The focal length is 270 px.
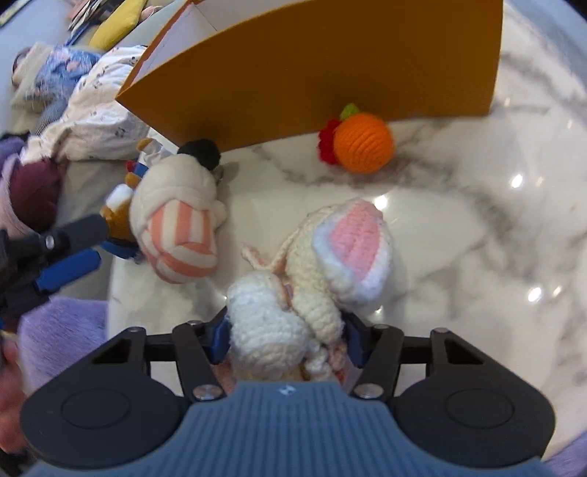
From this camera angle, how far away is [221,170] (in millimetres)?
258

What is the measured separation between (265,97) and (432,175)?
0.138 meters

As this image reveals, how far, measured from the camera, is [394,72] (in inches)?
5.84

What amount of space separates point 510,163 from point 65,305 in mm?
519

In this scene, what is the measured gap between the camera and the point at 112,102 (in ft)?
2.043

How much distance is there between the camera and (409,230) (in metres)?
0.174

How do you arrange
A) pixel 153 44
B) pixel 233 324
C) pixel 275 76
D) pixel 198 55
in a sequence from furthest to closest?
pixel 153 44
pixel 275 76
pixel 198 55
pixel 233 324

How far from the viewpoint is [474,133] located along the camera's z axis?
0.550ft

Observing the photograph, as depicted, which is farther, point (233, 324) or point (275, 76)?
point (275, 76)

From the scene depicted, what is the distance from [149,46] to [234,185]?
0.624 feet

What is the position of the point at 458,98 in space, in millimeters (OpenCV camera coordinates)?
(127, -112, 156)

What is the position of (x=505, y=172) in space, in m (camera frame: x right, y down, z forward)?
(0.158, -0.055, 0.152)

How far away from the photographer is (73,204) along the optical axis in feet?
1.951

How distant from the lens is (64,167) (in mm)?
596

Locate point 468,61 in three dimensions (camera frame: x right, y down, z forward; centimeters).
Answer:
(11.8, -12.3, 12.1)

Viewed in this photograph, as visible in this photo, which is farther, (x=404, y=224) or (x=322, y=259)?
(x=404, y=224)

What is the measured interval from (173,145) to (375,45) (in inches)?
11.07

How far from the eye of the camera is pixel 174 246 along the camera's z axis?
0.180 m

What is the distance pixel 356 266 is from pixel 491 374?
6.6 cm

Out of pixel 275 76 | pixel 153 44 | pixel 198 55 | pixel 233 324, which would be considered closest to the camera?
pixel 233 324

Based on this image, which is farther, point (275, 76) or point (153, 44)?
point (153, 44)

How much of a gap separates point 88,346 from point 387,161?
0.390 m

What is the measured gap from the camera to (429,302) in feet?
0.514
